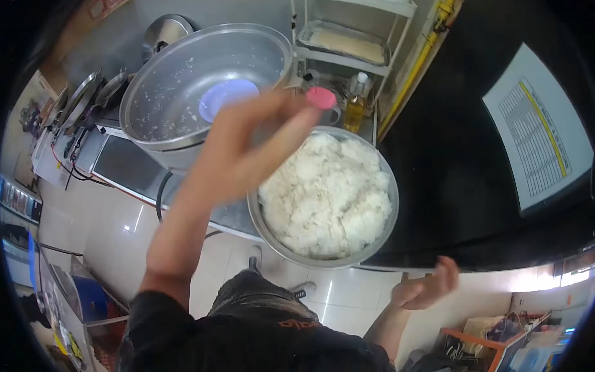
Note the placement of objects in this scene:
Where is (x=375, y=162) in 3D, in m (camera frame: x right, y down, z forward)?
(0.192, -0.058, 0.465)

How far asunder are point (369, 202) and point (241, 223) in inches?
17.48

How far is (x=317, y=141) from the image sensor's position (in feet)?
1.527

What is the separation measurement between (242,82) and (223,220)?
48.3 centimetres

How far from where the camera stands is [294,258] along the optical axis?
38.5 cm

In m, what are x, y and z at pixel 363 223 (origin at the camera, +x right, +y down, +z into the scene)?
(0.138, 0.079, 0.398)

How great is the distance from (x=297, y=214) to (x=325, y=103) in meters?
0.433

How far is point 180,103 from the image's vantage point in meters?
0.580

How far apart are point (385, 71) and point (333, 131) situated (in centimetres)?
32.3

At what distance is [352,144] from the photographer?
0.454 m

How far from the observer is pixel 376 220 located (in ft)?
1.268

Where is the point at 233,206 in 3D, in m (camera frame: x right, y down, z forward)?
(-0.221, 0.071, 0.654)

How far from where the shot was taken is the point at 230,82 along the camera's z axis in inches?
24.17

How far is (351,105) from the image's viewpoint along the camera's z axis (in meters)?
0.656

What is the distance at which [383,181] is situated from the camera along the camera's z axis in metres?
0.458

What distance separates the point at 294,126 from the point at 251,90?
568 mm

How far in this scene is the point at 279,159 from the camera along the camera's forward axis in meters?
0.143
